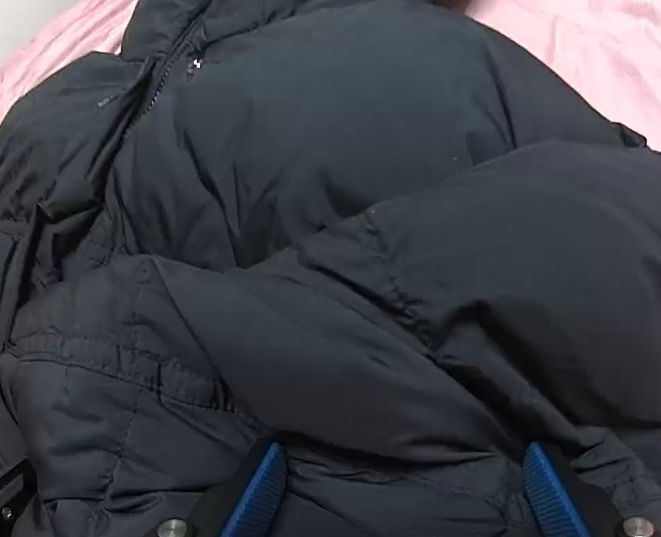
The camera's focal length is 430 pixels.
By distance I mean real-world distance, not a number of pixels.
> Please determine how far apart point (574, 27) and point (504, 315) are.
The real-world distance between point (574, 27) and point (504, 315) is approximately 235 millimeters.
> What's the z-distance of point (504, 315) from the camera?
The range from the camera to point (504, 315) is 86 millimeters.
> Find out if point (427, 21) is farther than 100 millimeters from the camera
Yep
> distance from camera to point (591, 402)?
The depth of point (591, 402) is 81 millimeters.
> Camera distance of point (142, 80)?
Seen from the camera, point (142, 80) lies at a depth of 218 millimeters.
